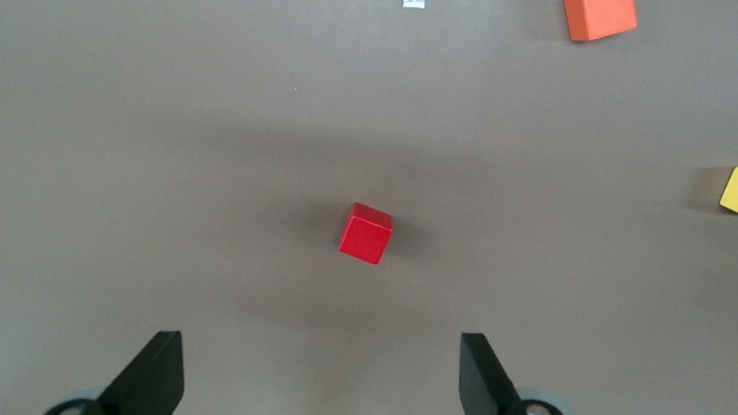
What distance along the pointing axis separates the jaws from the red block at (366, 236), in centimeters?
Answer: 35.9 centimeters
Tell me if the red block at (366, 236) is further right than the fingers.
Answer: yes
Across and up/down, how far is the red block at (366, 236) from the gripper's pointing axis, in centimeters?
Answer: right 2.5 centimeters, then down 4.8 centimeters
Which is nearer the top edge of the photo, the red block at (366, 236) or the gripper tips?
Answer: the red block at (366, 236)
